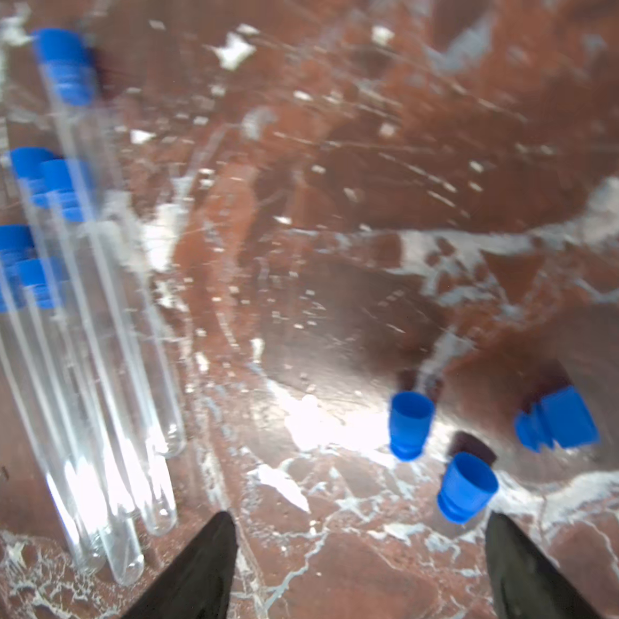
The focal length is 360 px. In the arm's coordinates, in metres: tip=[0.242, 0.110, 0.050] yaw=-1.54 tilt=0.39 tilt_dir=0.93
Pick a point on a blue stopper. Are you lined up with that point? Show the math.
Blue stopper: pixel (470, 481)
Where the gripper would land: (388, 455)
Offset right in the picture ~ 0.028 m
Offset up in the picture ~ -0.003 m
Picture right, in the arm's axes = (cos(yaw), sin(yaw)) = (cos(-1.54), sin(-1.54)) = (0.031, -1.000)
Picture up, in the arm's axes = (-sin(yaw), cos(yaw)) = (1.000, 0.031)
Move = offset right * picture right + offset up * picture up = 0.028 * (0.031, -1.000) + (-0.003) * (1.000, 0.031) = (-0.002, -0.028) m
New position = tip + move = (0.242, 0.110) + (-0.002, -0.028) = (0.240, 0.082) m
Length of the move = sqrt((-0.002)**2 + (-0.028)**2) = 0.028 m
Lined up (within 0.02 m)? 0.028 >= 0.02, so no
